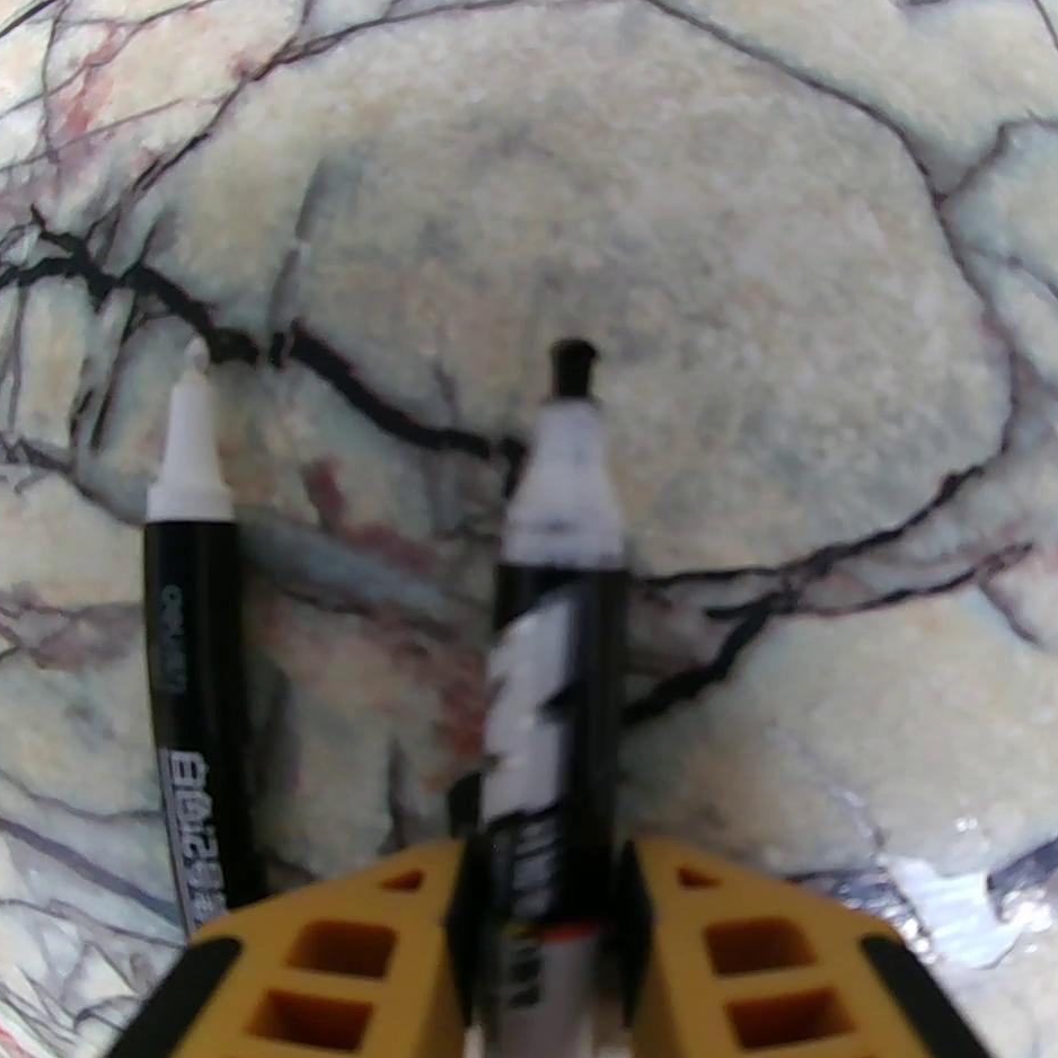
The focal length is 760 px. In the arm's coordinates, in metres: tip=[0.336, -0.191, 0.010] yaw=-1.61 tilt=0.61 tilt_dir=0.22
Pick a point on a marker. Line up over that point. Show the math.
Marker: pixel (193, 553)
Where the gripper would land: (513, 843)
Offset right in the image ≈ -0.040 m
Offset up in the image ≈ 0.037 m
Image right, in the arm's axes = (cos(yaw), sin(yaw)) = (cos(-1.61), sin(-1.61)) = (-0.039, -0.999)
Image up, in the arm's axes = (-sin(yaw), cos(yaw)) = (0.999, -0.039)
Move = offset right · image right + offset up · image up = -0.040 · (-0.039, -0.999) + 0.037 · (0.999, -0.039) = (0.039, 0.039) m
Goal = tip + move = (0.336, -0.191) + (0.039, 0.039) = (0.375, -0.152) m
Length of the move = √(0.039² + 0.039²) = 0.055 m
Lined up to begin with (within 0.02 m)? 0.055 ≥ 0.02, so no
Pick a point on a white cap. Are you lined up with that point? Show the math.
White cap: pixel (188, 488)
Where the gripper would land: (513, 843)
Offset right in the image ≈ -0.043 m
Offset up in the image ≈ 0.046 m
Image right, in the arm's axes = (cos(yaw), sin(yaw)) = (cos(-1.61), sin(-1.61)) = (-0.039, -0.999)
Image up, in the arm's axes = (-sin(yaw), cos(yaw)) = (0.999, -0.039)
Move = offset right · image right + offset up · image up = -0.043 · (-0.039, -0.999) + 0.046 · (0.999, -0.039) = (0.048, 0.041) m
Goal = tip + move = (0.336, -0.191) + (0.048, 0.041) = (0.384, -0.150) m
Length of the move = √(0.048² + 0.041²) = 0.063 m
Lined up (within 0.02 m)? 0.063 ≥ 0.02, so no
